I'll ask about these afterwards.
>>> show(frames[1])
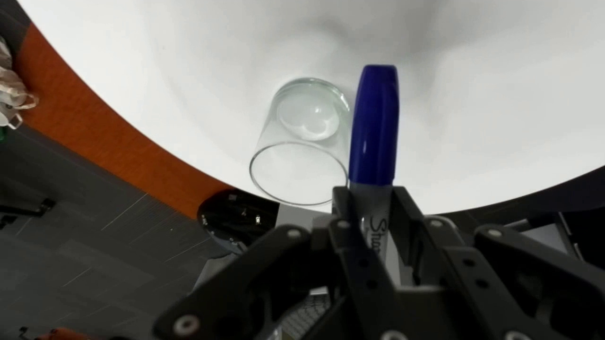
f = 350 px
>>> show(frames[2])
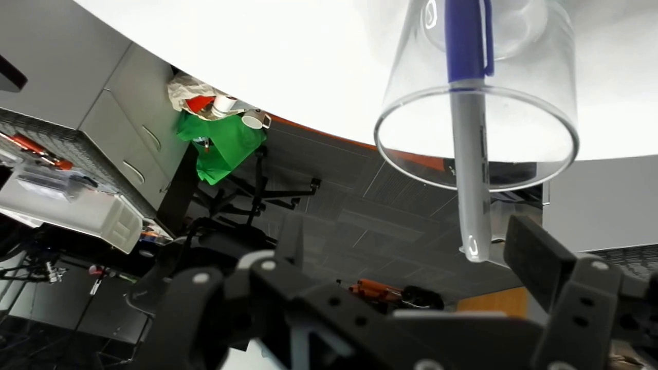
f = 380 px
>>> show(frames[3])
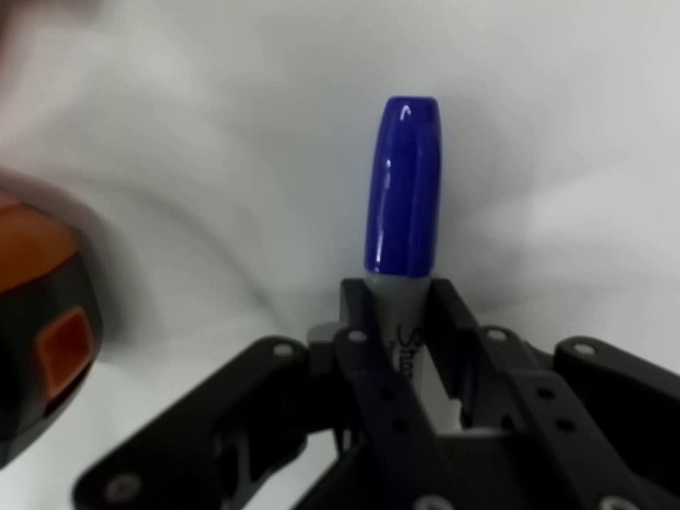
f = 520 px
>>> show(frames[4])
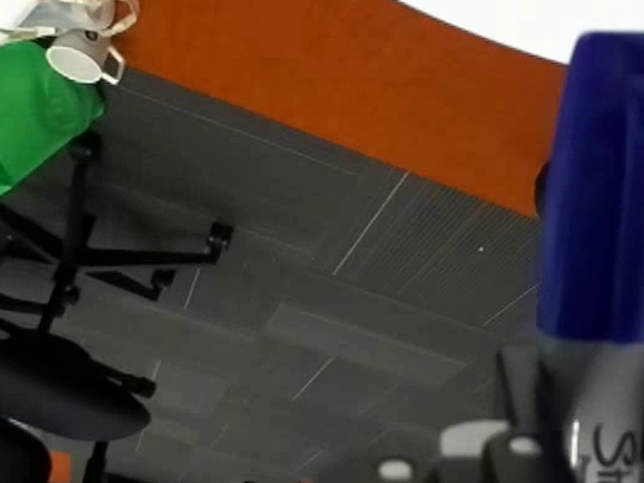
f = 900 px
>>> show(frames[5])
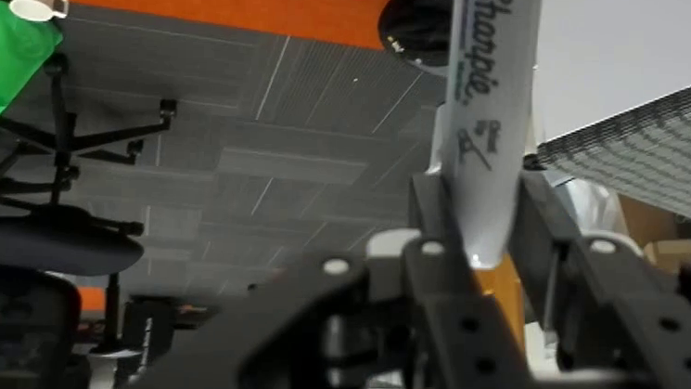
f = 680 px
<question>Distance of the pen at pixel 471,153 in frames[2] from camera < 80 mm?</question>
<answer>No.</answer>
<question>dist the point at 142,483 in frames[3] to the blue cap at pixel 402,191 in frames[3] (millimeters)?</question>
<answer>Approximately 96 mm.</answer>
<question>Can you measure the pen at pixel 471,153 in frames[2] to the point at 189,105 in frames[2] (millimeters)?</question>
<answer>About 1515 mm, straight-line.</answer>
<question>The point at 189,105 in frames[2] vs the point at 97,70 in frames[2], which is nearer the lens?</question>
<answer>The point at 97,70 in frames[2], I think.</answer>
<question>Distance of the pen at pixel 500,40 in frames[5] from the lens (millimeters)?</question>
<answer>About 144 mm from the camera.</answer>
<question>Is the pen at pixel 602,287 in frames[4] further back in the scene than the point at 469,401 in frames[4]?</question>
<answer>No.</answer>
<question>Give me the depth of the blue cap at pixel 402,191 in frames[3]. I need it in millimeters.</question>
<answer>143 mm from the camera.</answer>
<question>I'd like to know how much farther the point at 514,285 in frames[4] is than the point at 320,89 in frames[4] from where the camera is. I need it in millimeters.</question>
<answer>527 mm.</answer>
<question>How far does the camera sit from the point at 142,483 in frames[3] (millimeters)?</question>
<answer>80 mm from the camera.</answer>
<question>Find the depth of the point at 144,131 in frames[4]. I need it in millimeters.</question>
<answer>2058 mm, roughly.</answer>
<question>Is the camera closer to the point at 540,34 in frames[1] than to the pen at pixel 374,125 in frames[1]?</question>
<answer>No.</answer>
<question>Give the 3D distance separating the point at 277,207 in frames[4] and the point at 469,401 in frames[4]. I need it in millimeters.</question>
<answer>Approximately 1281 mm.</answer>
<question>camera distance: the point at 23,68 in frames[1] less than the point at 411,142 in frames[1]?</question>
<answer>No.</answer>
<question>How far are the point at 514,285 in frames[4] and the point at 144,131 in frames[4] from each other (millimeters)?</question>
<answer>I get 962 mm.</answer>
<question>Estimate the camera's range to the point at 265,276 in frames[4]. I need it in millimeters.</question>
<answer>The depth is 2601 mm.</answer>
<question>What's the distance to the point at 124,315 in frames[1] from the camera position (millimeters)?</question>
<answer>About 3338 mm.</answer>
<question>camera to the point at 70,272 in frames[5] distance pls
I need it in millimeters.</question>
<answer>2309 mm or so.</answer>
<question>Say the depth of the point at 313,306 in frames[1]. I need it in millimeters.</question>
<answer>Around 1116 mm.</answer>
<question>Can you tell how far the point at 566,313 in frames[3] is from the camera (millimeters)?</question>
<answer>Somewhere near 176 mm.</answer>
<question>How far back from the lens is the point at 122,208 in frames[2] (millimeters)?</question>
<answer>It's roughly 1589 mm from the lens.</answer>
